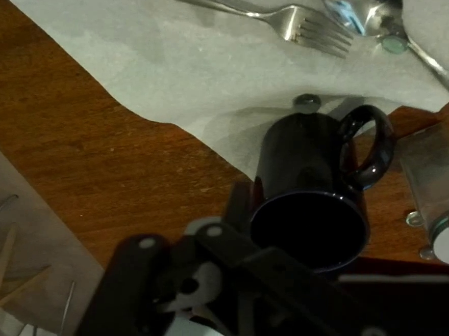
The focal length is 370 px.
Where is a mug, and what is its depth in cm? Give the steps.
Pixel: (307, 219)
Opposite edges: (258, 163), (363, 194)
Size in pixels = √((363 - 258)² + (194 - 163)²) = 109 px
Physical size ≈ 8.1 cm
Depth = focal length · physical size / size in pixels = 370 · 8.1 / 109 = 27.5 cm
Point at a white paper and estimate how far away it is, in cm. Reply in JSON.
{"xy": [194, 65], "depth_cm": 28.5}
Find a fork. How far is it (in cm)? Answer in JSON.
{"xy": [303, 26], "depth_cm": 25.7}
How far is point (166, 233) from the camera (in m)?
0.401
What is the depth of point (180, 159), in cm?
34.1
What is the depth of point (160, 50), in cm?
28.0
